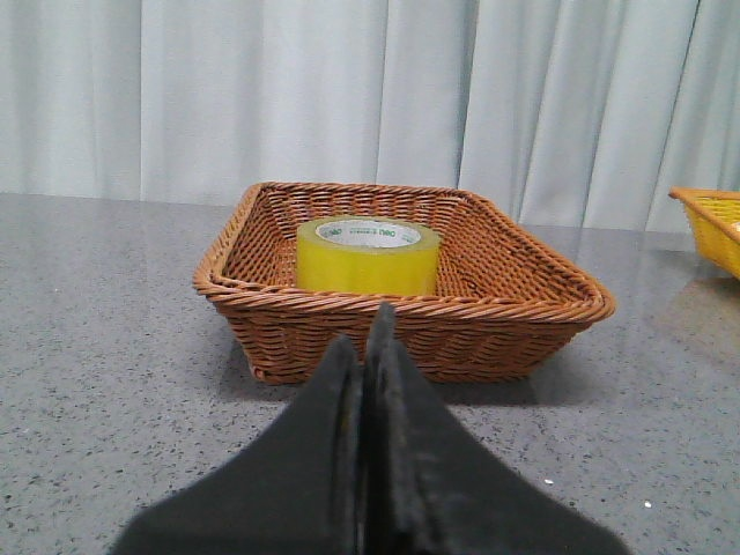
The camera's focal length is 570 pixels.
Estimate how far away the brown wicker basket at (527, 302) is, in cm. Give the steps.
Actual span: about 23.9 cm
Edge pixels: (194, 282), (598, 282)
Span in pixels = 598 - 194 = 404 px
Distance from the camera = focal length * actual span / span in pixels = 570 * 23.9 / 404 = 33.7 cm
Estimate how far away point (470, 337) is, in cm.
31.6
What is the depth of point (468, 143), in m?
0.770
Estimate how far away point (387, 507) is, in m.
0.074
